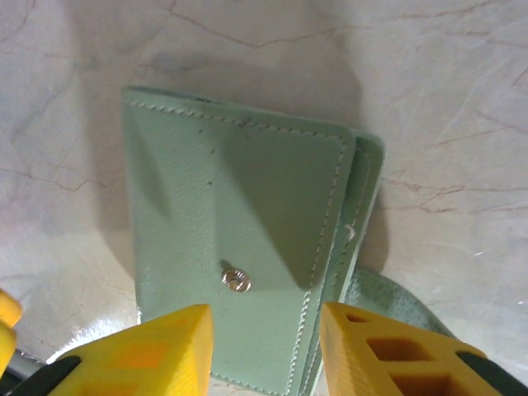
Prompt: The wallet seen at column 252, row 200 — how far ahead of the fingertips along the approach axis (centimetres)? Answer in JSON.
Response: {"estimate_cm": 1.3}

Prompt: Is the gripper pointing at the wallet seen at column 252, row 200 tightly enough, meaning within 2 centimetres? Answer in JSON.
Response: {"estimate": false}

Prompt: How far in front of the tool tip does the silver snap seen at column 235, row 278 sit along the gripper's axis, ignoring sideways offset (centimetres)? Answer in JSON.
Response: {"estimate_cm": 1.3}

